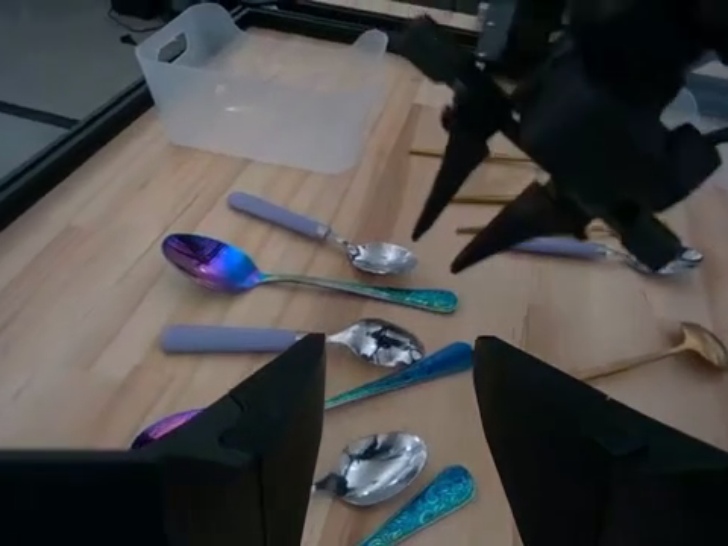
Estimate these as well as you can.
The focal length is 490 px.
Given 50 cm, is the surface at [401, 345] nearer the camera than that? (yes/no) Yes
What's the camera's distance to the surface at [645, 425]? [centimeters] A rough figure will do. The depth is 7 cm.
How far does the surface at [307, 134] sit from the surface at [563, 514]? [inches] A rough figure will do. Looks like 15 in.
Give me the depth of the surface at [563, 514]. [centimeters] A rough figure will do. 7 cm.
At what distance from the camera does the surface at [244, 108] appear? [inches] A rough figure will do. Its depth is about 16 in.
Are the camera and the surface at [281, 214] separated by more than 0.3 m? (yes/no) Yes
